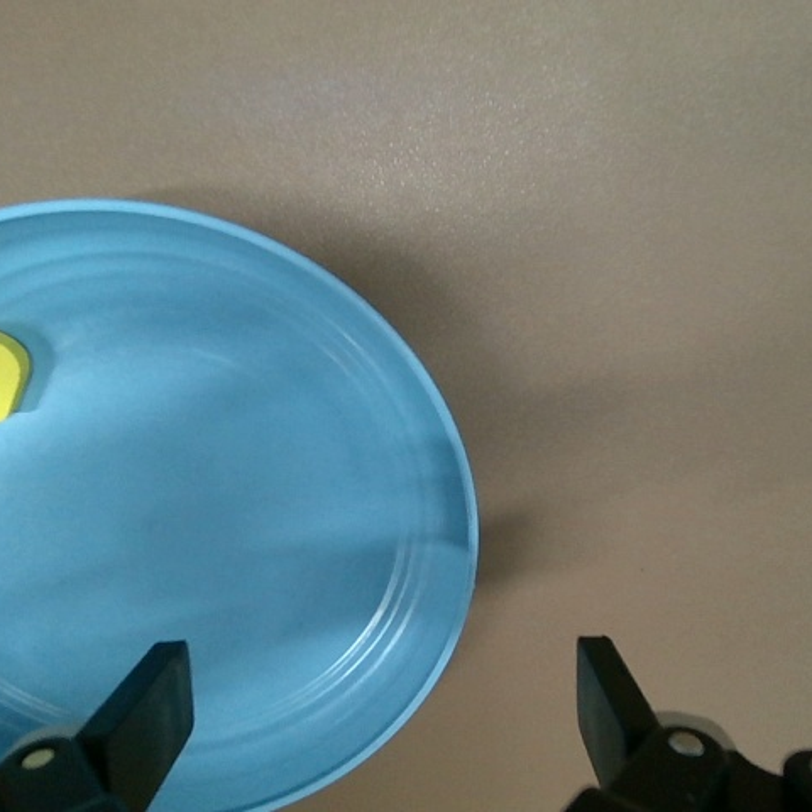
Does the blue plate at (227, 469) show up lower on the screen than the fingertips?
no
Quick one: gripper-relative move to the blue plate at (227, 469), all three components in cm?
5.1 to the left, 3.6 up, 4.5 forward
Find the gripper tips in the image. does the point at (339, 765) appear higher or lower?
lower
